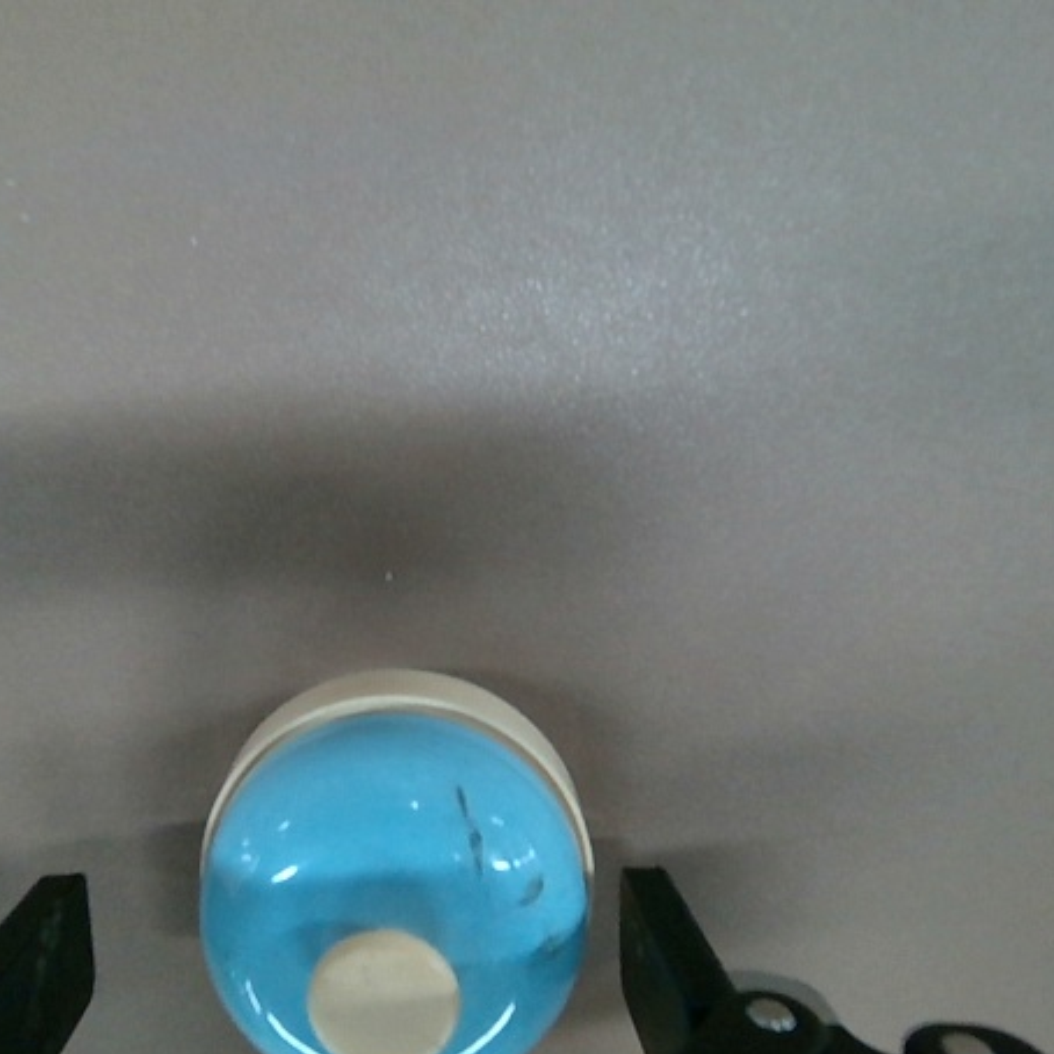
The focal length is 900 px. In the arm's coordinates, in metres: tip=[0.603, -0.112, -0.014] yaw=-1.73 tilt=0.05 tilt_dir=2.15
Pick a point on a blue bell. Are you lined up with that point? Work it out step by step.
Blue bell: at (398, 906)
Where the gripper would land: (354, 887)
Error right in the image ≈ 0.010 m
Error up in the image ≈ 0.020 m, after correcting for the viewing angle (in raw pixels, the point is below the landing spot)
Image right, in the arm's axes = (cos(yaw), sin(yaw)) = (cos(-1.73), sin(-1.73)) = (-0.159, -0.987)
Image up, in the arm's axes = (-sin(yaw), cos(yaw)) = (0.987, -0.159)
Move = error right * image right + error up * image up = 0.010 * (-0.159, -0.987) + 0.020 * (0.987, -0.159) = (0.018, -0.013) m
Target = tip + move = (0.603, -0.112) + (0.018, -0.013) = (0.621, -0.125) m
Distance to move = sqrt(0.018^2 + (-0.013)^2) = 0.022 m
Lined up (within 0.02 m)? 0.022 >= 0.02, so no
